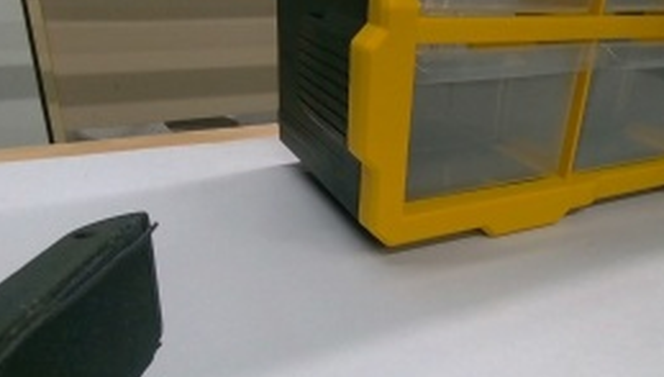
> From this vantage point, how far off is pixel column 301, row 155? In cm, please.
around 36.0 cm
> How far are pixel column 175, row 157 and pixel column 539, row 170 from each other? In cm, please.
around 25.4 cm
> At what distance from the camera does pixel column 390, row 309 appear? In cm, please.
around 24.9 cm
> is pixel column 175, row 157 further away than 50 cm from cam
no
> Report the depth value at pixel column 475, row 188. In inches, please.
around 12.1 in
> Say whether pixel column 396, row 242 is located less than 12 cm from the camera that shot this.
no
